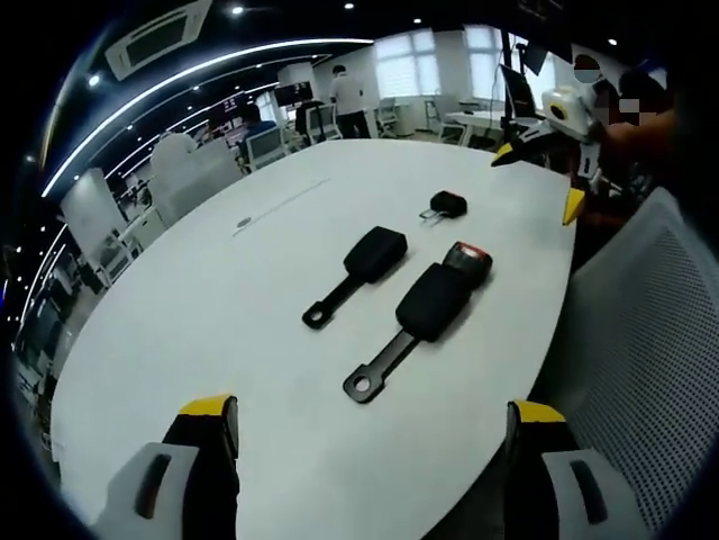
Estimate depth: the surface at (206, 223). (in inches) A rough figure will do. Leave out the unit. 20
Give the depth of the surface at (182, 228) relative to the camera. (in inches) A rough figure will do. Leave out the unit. 22
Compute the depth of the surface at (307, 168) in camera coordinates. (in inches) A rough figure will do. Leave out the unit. 25
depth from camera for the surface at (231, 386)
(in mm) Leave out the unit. 199
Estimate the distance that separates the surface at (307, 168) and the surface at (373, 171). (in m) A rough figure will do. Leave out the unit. 0.24
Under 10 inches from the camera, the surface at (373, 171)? no
